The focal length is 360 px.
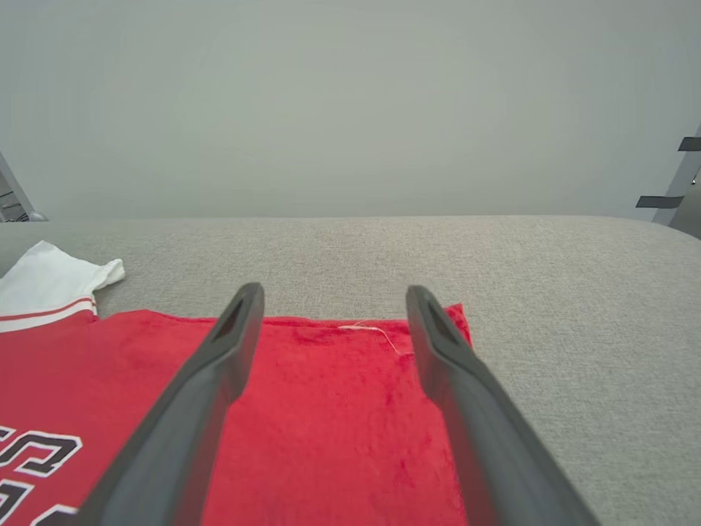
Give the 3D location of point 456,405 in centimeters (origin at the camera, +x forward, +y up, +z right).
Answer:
(7.4, -2.9, 2.1)

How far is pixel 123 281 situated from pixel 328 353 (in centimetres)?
20.4

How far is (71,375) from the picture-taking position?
0.711 feet

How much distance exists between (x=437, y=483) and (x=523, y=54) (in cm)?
51.8

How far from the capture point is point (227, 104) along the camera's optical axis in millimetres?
537

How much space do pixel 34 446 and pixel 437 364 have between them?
9.19 inches

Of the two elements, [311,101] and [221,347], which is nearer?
[221,347]

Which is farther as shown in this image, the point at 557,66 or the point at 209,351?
the point at 557,66

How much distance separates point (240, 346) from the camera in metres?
0.082

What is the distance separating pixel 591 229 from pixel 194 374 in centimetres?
41.9

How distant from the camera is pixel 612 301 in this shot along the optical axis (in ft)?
0.919

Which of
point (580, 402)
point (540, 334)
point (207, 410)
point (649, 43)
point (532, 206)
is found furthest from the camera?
point (532, 206)

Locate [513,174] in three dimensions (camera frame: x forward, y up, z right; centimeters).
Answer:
(57.4, 13.8, 25.3)

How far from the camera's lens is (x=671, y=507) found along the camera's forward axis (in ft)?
0.547

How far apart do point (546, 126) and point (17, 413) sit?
0.653 meters

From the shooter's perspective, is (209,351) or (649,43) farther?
(649,43)

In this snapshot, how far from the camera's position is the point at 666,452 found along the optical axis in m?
0.187

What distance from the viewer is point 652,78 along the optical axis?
18.95 inches

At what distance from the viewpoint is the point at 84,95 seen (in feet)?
1.775

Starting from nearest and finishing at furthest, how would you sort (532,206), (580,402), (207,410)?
(207,410), (580,402), (532,206)

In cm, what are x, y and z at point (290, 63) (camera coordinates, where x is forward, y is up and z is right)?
(49.8, 28.2, -8.4)

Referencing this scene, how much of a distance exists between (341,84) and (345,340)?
0.412 metres

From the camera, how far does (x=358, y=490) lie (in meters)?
0.170
